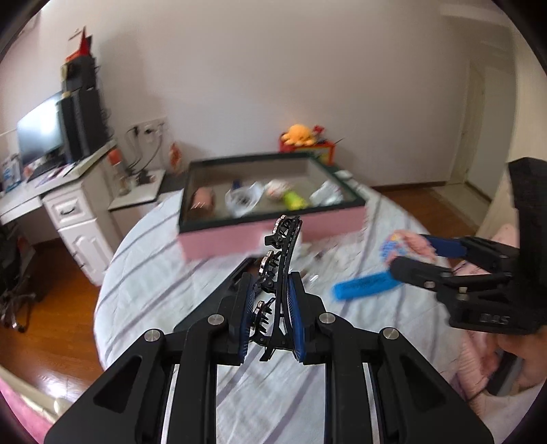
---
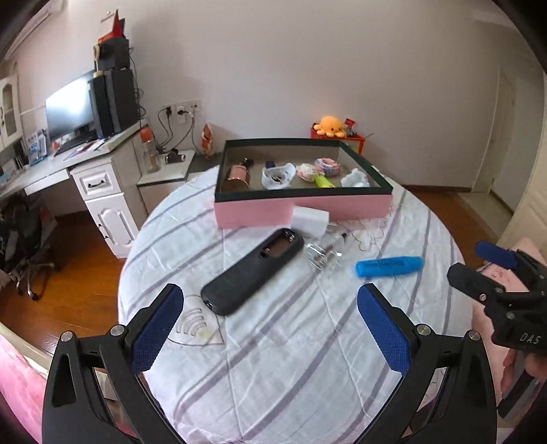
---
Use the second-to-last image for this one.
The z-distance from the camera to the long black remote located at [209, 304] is 210 mm.
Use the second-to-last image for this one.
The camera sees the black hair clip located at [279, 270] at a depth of 117 mm.
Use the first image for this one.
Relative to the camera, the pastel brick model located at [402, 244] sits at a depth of 146 mm.
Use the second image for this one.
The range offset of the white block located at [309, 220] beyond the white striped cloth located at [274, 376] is 123 mm.
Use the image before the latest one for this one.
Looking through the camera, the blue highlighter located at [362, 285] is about 228 mm away.
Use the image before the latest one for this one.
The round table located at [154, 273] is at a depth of 247 mm.
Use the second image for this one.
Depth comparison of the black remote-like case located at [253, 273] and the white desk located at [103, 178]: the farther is the white desk.
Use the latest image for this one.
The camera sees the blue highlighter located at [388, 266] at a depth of 232 mm.
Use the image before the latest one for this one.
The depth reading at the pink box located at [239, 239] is 275 mm.
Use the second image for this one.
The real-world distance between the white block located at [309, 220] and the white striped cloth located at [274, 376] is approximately 192 mm.
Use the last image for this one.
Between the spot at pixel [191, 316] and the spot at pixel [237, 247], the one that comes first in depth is the spot at pixel [191, 316].
